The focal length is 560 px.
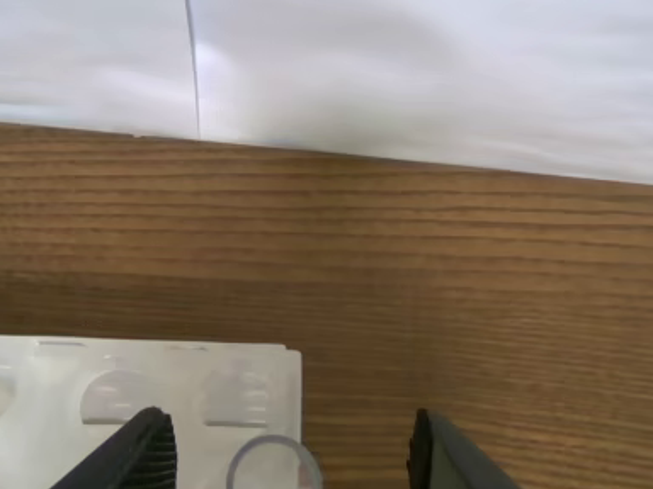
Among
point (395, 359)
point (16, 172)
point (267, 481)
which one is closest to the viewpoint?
point (267, 481)

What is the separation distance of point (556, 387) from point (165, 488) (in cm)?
20.1

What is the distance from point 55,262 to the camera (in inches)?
9.55

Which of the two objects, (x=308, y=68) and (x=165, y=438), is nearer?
(x=165, y=438)

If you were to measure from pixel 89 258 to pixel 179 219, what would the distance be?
0.147 feet

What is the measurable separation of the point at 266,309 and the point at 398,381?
65mm

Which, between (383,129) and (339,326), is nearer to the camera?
(339,326)

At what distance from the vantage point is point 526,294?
265 mm

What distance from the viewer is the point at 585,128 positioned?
0.28 meters

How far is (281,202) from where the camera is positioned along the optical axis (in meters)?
0.27

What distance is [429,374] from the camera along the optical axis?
0.24 meters

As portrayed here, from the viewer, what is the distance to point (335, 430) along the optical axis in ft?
0.73

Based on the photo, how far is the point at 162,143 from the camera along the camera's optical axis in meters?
0.28

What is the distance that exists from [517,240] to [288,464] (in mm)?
192

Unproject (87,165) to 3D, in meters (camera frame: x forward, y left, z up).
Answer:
(0.271, 0.119, 0.039)

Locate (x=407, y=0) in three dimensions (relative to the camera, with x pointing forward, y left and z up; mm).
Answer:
(219, -30, 93)

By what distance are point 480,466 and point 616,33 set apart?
0.21 m

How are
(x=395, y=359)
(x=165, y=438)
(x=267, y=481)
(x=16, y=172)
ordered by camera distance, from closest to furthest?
1. (x=165, y=438)
2. (x=267, y=481)
3. (x=395, y=359)
4. (x=16, y=172)

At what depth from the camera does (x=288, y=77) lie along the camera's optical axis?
0.25m

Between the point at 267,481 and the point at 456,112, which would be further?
the point at 456,112

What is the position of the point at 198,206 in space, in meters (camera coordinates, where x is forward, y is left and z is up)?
(0.267, 0.062, 0.018)

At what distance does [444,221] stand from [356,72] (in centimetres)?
8.4

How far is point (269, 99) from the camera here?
10.41 inches
